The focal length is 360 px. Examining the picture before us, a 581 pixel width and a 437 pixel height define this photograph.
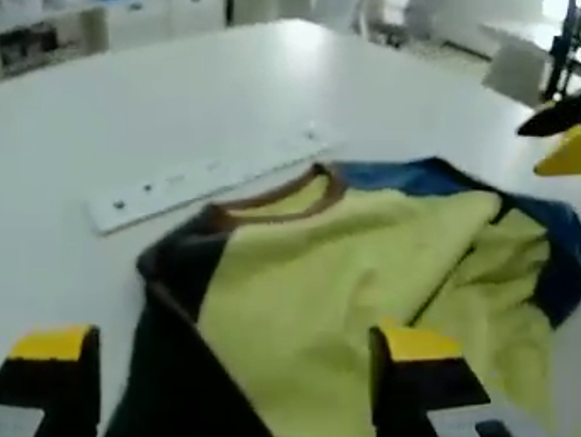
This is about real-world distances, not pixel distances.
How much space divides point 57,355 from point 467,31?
4.837 m

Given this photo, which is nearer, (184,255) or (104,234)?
(184,255)

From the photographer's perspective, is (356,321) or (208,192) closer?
(356,321)

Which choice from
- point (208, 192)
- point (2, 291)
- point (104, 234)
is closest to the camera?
point (2, 291)

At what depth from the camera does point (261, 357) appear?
0.667 ft

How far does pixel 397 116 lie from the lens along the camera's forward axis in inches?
19.01

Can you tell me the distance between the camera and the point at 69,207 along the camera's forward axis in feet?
0.959

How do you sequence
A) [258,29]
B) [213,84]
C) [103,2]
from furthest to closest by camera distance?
[103,2] → [258,29] → [213,84]

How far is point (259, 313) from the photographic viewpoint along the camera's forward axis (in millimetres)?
227

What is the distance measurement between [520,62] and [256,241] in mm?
2051

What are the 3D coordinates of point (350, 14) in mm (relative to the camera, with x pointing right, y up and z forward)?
(464, 1389, 2217)

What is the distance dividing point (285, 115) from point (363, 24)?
227.4cm

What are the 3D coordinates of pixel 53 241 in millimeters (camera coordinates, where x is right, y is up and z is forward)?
(-197, -24, 258)

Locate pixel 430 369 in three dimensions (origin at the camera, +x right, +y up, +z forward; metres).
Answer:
(0.040, -0.042, 0.089)

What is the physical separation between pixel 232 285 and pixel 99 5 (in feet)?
6.481

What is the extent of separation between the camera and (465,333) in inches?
8.66

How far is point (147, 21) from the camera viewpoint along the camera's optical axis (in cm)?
172.3

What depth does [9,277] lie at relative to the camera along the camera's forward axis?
22.1 centimetres

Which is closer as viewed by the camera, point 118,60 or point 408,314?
point 408,314

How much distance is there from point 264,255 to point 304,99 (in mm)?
316

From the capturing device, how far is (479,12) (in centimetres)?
342.7

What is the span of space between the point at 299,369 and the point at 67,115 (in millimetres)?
464

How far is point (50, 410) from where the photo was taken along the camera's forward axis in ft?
0.197
